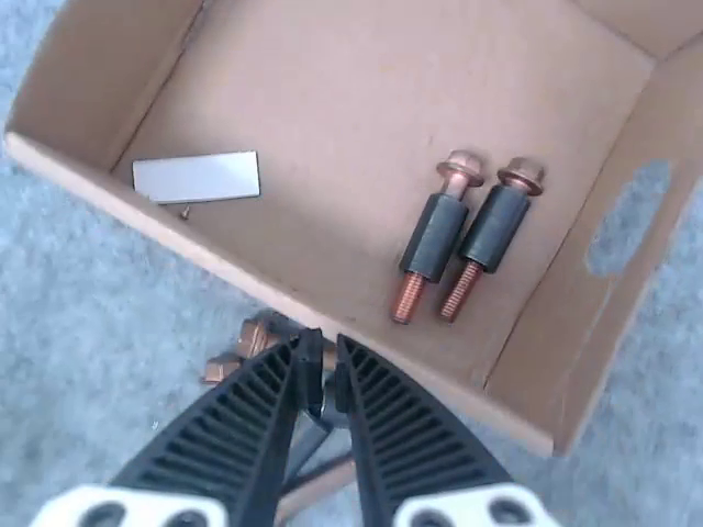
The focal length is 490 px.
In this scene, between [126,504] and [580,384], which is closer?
[126,504]

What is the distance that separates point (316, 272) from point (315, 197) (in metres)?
0.032

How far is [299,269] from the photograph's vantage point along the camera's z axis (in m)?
0.208

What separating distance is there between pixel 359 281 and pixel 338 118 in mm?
71

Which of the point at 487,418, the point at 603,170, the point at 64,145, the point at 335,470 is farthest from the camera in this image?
the point at 603,170

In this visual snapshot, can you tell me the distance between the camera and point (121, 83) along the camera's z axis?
0.182 metres

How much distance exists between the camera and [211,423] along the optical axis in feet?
0.307

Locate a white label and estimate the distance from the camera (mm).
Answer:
(198, 175), 204 mm

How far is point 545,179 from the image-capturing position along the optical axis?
22.2cm

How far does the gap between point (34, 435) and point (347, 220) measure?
15.3 cm

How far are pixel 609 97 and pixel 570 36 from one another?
0.107ft

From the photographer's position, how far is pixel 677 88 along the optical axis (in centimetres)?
20.2

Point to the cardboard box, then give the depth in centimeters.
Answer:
(352, 99), 21.4 centimeters

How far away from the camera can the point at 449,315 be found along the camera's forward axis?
0.682 feet

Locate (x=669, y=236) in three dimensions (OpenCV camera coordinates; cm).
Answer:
(9.9, -0.9, 16.0)

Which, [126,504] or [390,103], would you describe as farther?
[390,103]

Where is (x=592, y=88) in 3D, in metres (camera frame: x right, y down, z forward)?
(0.105, -0.080, 0.226)

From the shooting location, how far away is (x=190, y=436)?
0.092 metres

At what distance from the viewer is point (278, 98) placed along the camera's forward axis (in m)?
0.210
